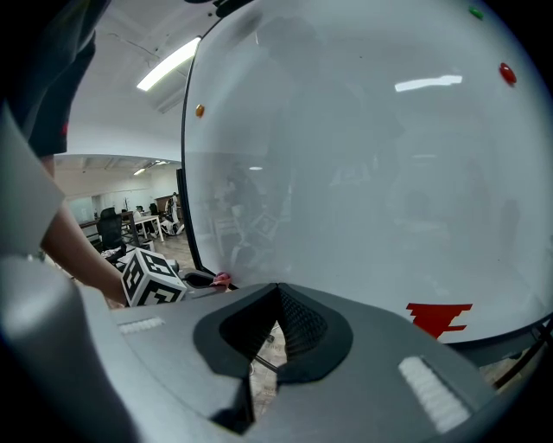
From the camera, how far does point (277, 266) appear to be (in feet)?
0.667

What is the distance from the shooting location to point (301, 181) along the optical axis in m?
0.154

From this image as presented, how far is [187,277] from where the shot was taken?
0.220 m

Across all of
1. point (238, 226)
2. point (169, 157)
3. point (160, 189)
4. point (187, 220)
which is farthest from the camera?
point (160, 189)

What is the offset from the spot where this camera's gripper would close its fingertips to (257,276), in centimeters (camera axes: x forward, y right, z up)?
(13.0, -3.5, -5.8)

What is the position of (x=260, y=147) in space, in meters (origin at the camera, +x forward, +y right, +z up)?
(0.173, -0.027, 0.102)

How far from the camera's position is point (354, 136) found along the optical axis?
0.360 feet

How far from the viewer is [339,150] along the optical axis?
0.400 ft

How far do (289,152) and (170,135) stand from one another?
4438mm

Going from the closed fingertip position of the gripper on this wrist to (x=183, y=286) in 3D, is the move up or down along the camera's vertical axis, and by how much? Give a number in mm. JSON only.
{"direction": "down", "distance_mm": 47}

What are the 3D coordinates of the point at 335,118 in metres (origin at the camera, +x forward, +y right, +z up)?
(0.114, 0.061, 0.107)

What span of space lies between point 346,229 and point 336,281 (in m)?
0.073

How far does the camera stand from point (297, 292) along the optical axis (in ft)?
0.287

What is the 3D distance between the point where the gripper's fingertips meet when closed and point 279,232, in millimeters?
88

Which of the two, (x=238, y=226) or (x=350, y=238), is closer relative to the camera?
(x=350, y=238)

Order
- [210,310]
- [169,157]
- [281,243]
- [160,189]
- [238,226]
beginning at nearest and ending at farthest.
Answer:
[210,310], [281,243], [238,226], [169,157], [160,189]

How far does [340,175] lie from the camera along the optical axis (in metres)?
0.128

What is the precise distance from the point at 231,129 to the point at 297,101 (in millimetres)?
127

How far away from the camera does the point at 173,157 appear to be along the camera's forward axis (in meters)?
2.883

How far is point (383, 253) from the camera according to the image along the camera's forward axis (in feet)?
0.388

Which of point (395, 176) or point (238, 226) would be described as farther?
point (238, 226)

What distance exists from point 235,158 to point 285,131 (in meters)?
0.101

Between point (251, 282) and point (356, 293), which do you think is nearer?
point (356, 293)

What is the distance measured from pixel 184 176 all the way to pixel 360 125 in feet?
1.389

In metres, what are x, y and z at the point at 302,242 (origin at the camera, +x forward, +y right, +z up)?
(0.170, 0.032, -0.032)

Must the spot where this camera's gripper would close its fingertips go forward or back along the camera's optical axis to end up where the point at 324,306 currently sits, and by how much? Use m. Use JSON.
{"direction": "back", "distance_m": 0.038}
